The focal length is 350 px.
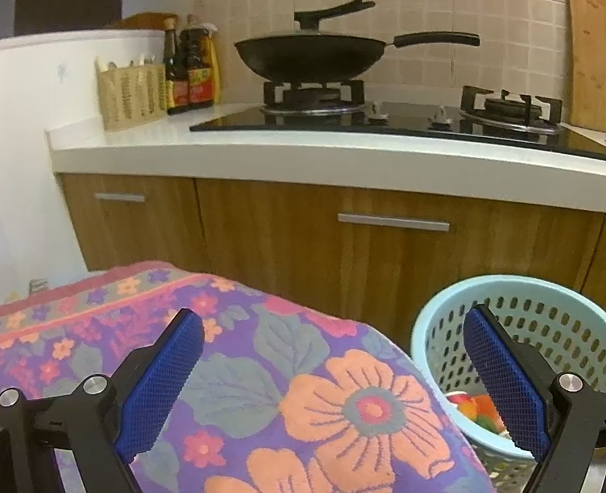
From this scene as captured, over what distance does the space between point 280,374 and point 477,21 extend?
0.94 meters

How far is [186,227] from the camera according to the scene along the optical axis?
0.56 m

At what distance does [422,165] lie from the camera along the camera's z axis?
1.225ft

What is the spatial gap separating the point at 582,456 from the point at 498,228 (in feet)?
1.34

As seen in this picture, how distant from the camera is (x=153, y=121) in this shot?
0.76 meters

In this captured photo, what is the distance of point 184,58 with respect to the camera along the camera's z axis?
2.732 ft

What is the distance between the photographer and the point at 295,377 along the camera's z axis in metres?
0.24

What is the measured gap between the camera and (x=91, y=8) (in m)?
0.83

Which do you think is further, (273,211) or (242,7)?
(242,7)

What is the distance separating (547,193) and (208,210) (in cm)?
47.4

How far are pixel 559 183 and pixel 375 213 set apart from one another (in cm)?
23.8

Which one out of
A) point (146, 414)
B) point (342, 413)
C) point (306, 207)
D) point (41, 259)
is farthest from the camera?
point (41, 259)

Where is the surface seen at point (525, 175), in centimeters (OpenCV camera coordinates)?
(25.3, -7.8, 33.4)

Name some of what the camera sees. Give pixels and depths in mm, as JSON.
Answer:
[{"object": "flowered cloth", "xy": [278, 409], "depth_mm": 214}, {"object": "basket", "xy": [562, 295], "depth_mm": 360}]

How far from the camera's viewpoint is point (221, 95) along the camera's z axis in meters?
1.02

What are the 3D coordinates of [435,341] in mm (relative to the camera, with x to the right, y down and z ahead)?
(160, 120, 397)

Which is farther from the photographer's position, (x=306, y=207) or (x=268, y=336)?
(x=306, y=207)

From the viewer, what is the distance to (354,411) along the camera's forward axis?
0.684ft
